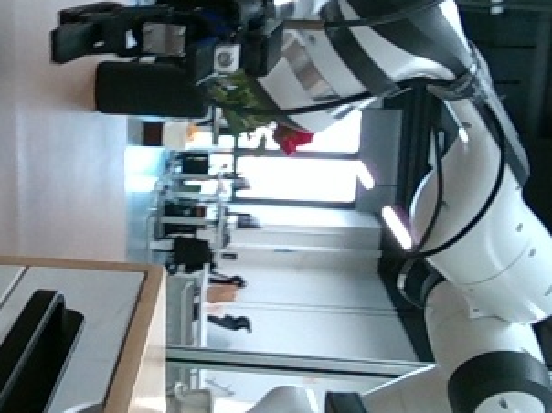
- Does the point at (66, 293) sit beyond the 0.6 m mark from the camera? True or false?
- False.
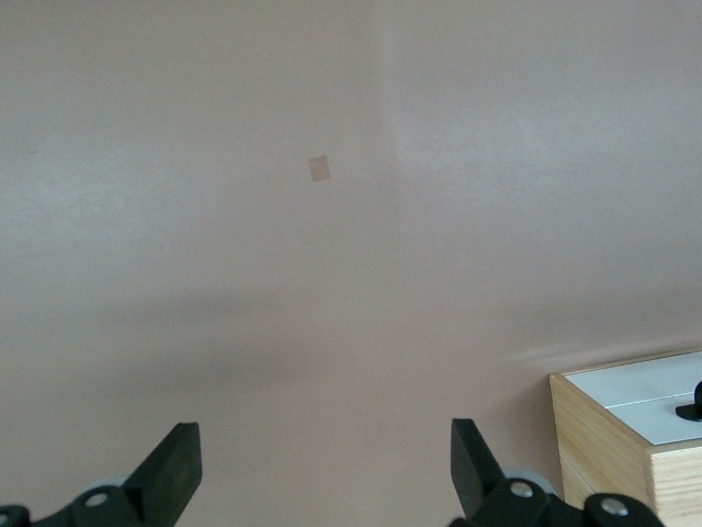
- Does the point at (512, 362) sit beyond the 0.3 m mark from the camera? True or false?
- True.
